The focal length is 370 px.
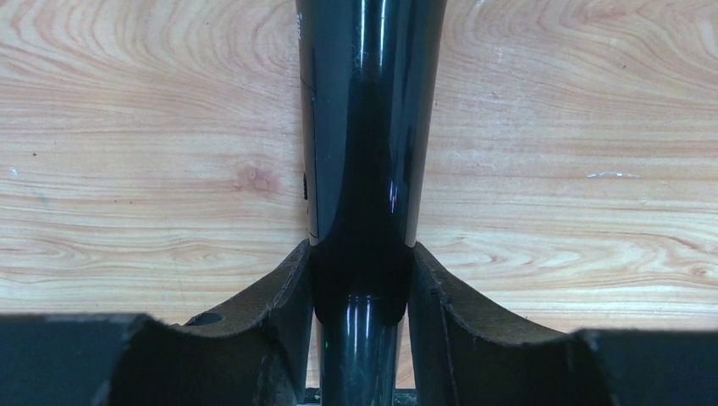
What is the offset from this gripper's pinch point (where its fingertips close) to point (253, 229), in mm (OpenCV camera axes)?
(-44, -8, 0)

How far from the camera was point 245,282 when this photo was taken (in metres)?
0.161

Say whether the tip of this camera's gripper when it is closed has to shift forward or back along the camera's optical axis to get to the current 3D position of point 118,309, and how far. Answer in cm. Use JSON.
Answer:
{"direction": "forward", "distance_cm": 2.0}

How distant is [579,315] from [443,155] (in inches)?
4.02

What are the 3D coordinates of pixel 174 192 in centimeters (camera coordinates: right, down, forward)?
(-7.5, -0.6, 14.3)

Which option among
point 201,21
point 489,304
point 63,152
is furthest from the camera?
point 63,152

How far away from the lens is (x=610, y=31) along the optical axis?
115 millimetres

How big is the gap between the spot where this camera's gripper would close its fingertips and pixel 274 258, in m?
0.038

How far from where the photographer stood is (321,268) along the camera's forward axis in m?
0.123

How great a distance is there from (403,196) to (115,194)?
116 mm

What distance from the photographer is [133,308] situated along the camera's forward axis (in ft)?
0.555

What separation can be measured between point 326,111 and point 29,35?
107 mm

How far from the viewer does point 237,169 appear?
0.453 ft

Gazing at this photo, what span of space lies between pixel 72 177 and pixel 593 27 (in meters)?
0.194

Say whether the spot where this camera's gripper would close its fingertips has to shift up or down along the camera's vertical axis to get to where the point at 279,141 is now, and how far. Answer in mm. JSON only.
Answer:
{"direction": "up", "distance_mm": 41}

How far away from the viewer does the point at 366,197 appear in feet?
0.351

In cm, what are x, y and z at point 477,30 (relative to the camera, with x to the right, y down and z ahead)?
(3.6, -5.6, 11.6)

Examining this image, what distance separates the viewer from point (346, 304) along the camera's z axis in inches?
4.85

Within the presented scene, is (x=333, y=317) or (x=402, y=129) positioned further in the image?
(x=333, y=317)

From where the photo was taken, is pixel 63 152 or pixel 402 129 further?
pixel 63 152

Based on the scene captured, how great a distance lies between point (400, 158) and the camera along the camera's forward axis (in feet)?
0.343

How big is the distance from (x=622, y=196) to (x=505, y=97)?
6.3 cm

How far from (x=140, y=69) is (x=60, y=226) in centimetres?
7.9

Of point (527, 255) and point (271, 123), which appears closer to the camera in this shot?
point (271, 123)

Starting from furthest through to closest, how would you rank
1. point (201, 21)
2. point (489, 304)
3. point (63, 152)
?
point (63, 152) → point (201, 21) → point (489, 304)

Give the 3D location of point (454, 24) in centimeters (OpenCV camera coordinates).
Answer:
(2.8, -5.8, 11.5)

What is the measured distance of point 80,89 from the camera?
127mm
